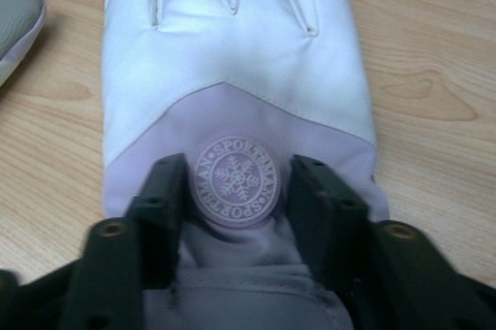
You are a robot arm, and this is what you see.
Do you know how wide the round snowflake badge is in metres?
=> 0.025
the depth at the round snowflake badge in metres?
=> 0.089
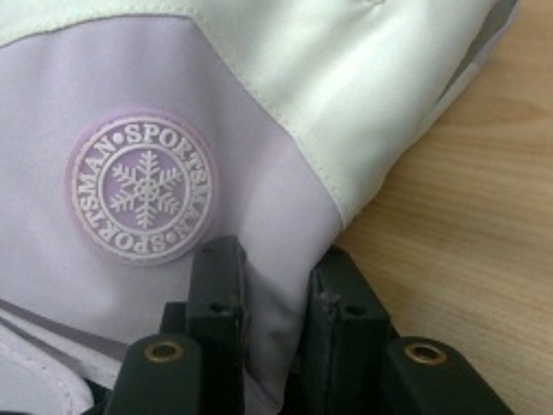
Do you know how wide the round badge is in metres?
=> 0.027
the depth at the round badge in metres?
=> 0.092
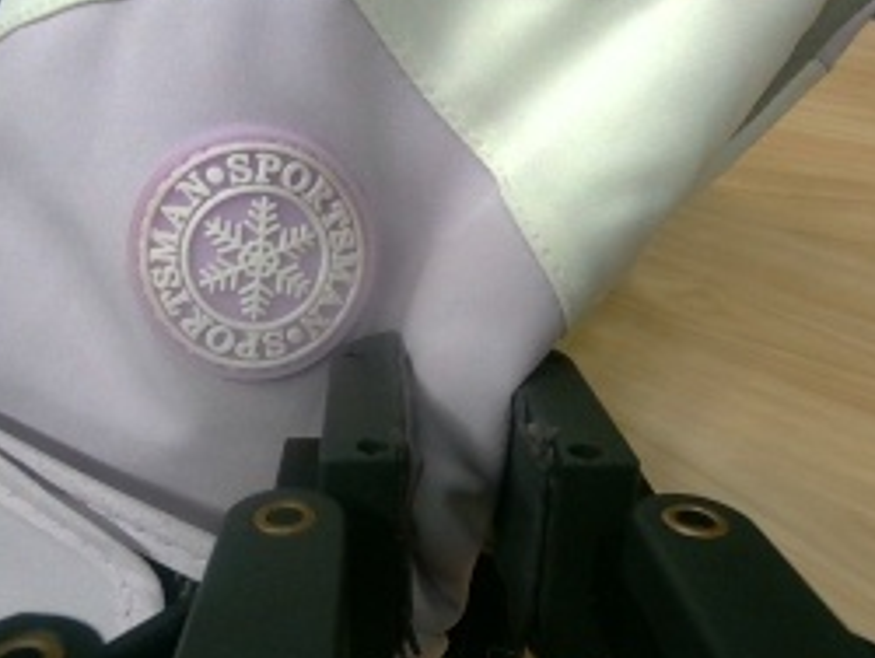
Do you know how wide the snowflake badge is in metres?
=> 0.027
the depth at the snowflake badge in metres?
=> 0.091
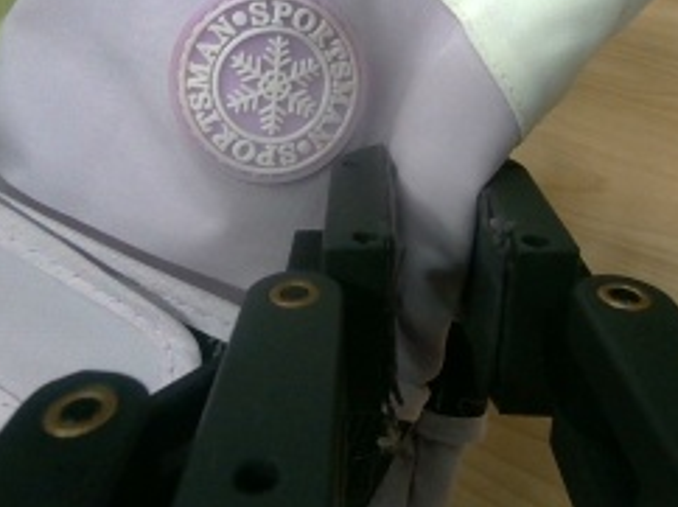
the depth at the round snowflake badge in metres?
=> 0.091
